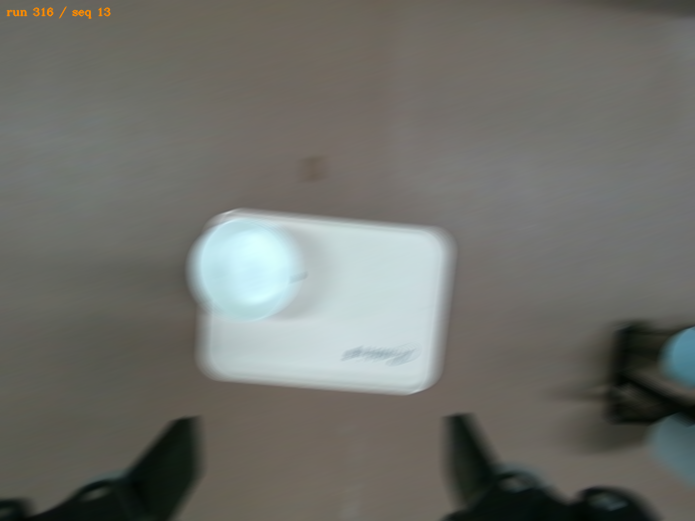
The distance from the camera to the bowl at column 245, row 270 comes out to 20.7 in.
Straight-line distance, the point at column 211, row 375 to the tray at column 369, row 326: 8.7 in.
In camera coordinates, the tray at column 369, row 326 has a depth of 22.0 in.
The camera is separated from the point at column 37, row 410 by 21.9 in.
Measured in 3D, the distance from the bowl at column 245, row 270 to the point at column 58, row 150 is 11.0 in.
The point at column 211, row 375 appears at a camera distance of 22.1 in.
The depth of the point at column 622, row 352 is 22.4 in.
